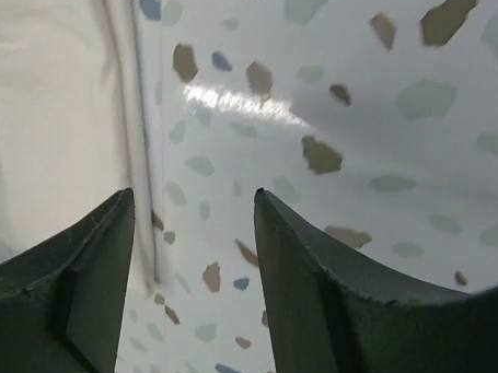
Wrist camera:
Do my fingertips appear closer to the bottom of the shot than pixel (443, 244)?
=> No.
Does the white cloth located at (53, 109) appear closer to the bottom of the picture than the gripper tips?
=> No.
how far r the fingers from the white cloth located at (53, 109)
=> 16.5 cm.
